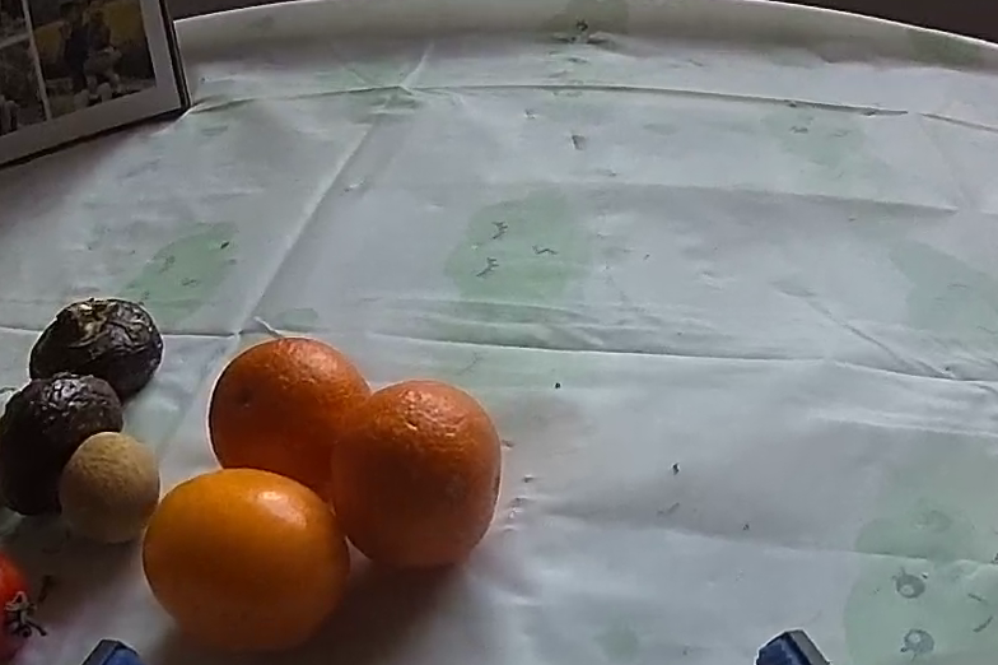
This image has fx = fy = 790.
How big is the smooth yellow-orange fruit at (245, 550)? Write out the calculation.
Actual size ≈ 3.6 cm
Edge pixels: (245, 469), (245, 650)
Apparent size = 650 - 469 = 181 px
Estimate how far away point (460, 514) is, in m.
0.152
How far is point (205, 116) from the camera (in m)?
0.383
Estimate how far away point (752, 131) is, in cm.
30.2
